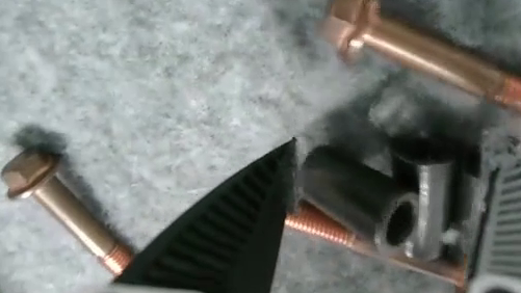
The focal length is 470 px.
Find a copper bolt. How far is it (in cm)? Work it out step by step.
Location: (28, 176)
Opposite edges: (11, 160), (113, 235)
Span in pixels = sqrt((113 - 11)**2 + (235 - 160)**2) = 127 px
Physical span ~ 4.4 cm
Distance = focal length * physical span / span in pixels = 470 * 4.4 / 127 = 16.3 cm
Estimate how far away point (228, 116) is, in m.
0.14
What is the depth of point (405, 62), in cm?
11.8
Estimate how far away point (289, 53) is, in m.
0.13
